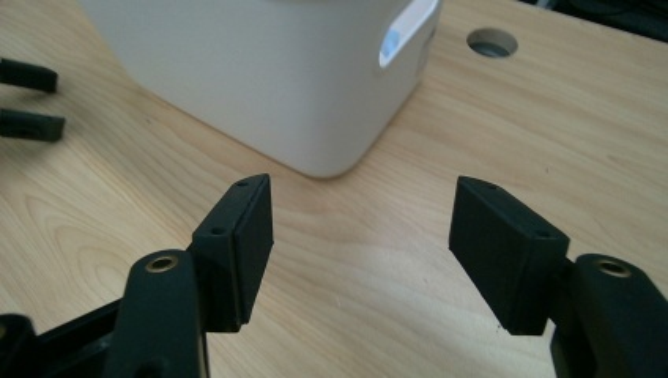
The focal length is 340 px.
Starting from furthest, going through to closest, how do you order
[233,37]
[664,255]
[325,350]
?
[664,255]
[325,350]
[233,37]

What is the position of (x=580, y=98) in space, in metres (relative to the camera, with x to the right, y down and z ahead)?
(0.217, -0.079, 0.298)

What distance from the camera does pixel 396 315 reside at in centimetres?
20.9

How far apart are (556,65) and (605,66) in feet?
0.14

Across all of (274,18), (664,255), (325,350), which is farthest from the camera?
(664,255)

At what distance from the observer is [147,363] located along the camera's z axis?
0.05 metres

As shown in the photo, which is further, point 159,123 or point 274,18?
point 159,123

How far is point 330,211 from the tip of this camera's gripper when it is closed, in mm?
137

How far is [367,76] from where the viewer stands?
19.3cm

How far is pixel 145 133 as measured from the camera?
29.8 centimetres

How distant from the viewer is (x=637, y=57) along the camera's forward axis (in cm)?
32.2

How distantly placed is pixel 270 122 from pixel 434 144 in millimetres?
135

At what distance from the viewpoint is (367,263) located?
0.745 ft

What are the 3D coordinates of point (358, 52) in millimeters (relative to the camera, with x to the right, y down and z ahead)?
(12, -68, 170)

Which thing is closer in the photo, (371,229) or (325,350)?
(325,350)

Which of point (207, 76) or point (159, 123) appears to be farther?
point (159, 123)

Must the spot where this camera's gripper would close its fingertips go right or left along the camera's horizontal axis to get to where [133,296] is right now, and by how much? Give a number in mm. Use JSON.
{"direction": "left", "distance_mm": 43}

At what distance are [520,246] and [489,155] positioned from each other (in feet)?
0.72

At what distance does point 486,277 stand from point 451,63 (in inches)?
11.46

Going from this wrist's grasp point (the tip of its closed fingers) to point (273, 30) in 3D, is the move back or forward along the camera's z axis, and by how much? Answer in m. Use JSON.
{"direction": "forward", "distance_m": 0.045}

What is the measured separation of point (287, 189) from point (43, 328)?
17.8 cm

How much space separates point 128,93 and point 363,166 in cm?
23.7

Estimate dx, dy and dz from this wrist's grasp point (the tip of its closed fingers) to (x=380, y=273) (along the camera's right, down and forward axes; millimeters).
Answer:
(22, 49, 111)

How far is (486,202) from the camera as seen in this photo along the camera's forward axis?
0.09 meters

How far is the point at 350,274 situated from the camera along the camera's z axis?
224 millimetres

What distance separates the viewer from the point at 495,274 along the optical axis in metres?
0.08

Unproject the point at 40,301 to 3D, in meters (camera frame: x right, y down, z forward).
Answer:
(-0.193, 0.075, 0.224)
